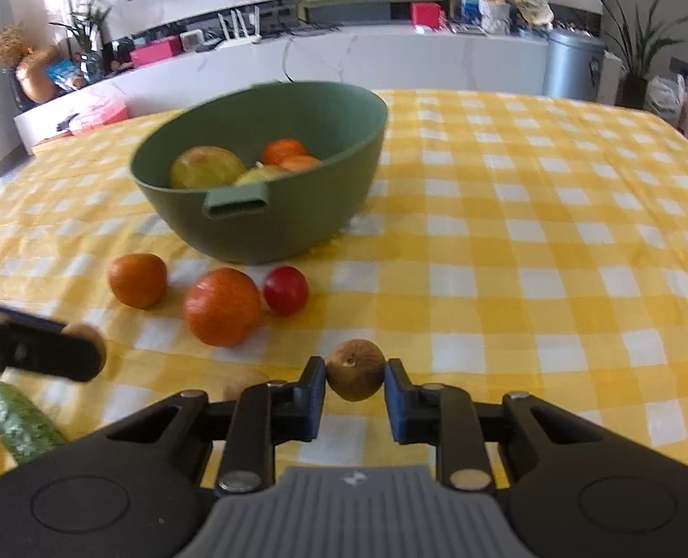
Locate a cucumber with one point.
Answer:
[20,422]

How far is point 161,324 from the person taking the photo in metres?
0.242

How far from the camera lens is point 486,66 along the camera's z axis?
1439 mm

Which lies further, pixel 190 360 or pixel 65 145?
pixel 65 145

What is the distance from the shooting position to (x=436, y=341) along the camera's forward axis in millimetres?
216

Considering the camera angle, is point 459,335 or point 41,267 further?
point 41,267

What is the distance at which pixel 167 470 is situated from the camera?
5.6 centimetres

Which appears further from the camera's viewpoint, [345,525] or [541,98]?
[541,98]

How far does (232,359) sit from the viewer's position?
0.218 m

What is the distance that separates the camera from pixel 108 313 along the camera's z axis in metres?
0.251

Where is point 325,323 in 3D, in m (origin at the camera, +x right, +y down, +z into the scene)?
(-0.011, 0.027, 0.232)

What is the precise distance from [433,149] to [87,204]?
1.277 ft

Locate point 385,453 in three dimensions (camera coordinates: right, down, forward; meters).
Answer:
(0.019, 0.083, 0.173)

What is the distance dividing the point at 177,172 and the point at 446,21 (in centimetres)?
174.9

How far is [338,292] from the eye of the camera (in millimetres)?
249

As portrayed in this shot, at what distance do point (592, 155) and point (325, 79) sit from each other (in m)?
1.461

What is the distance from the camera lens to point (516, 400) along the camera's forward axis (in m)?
0.087

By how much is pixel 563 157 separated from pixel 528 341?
0.260 m
